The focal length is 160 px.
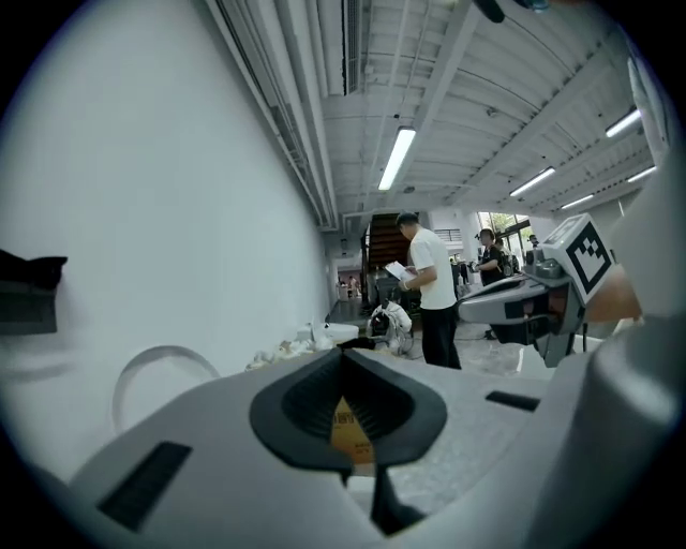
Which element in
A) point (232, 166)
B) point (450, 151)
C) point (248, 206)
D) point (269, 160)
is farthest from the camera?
point (450, 151)

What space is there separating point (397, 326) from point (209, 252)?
6.289ft

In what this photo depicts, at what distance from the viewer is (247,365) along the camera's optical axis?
2.407ft

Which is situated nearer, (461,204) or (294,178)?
(294,178)

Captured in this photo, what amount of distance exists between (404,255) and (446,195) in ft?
6.853

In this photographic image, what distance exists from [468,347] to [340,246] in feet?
12.546

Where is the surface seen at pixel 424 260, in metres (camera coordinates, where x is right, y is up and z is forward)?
(0.645, 0.072, 1.156)

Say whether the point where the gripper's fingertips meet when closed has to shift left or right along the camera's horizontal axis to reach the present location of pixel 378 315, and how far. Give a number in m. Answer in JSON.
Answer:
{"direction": "right", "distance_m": 0.474}

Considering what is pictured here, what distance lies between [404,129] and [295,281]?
2.029m

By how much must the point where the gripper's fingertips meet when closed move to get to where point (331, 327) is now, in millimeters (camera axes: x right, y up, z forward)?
(-144, -818, 2217)

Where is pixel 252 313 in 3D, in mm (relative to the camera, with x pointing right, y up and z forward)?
(-535, -269, 889)

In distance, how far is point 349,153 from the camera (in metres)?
2.020

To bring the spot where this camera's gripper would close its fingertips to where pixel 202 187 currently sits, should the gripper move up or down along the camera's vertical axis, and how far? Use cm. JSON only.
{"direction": "up", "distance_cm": 42.5}

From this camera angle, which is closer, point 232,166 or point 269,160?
point 232,166

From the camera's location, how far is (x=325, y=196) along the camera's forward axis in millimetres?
2597

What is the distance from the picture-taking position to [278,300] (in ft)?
4.218

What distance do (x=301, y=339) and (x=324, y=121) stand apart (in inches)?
91.16

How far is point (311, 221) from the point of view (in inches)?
122.64

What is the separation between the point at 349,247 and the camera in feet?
15.292

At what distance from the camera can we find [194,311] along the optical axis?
0.484 m

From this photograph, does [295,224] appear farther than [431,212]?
No

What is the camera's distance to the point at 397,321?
1.850 metres

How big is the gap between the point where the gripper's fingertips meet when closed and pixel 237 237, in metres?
0.964

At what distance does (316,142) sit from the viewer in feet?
4.762

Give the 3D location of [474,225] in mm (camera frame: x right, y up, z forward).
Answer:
(3541, 1161, 3494)

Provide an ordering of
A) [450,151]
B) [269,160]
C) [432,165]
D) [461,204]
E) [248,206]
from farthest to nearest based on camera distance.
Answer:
1. [461,204]
2. [432,165]
3. [450,151]
4. [269,160]
5. [248,206]

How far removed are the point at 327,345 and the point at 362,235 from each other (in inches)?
154.91
